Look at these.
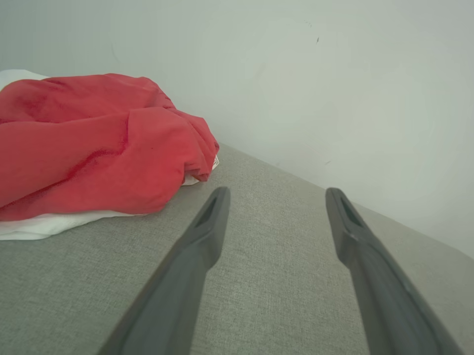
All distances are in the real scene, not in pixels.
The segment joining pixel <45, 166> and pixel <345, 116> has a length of sixty centimetres.
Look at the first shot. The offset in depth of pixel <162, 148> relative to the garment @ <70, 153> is four centimetres.
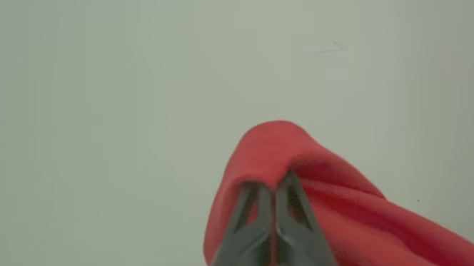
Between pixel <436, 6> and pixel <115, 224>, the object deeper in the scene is pixel <436, 6>.
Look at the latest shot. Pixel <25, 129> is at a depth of thirty-nine centimetres.
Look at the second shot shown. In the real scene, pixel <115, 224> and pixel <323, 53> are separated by thirty-nine centimetres, point to point.
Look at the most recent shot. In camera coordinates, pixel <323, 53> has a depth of fifty-five centimetres.
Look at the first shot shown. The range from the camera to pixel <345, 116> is fifty-nine centimetres.
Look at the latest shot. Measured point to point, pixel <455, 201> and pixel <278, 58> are forty-seven centimetres apart.
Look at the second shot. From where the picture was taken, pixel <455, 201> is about sixty-five centimetres away.
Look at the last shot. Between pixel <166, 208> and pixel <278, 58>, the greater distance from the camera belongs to pixel <278, 58>.
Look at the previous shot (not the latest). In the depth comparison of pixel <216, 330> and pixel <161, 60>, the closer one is pixel <216, 330>.
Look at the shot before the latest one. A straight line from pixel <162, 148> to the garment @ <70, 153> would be seven centimetres long.
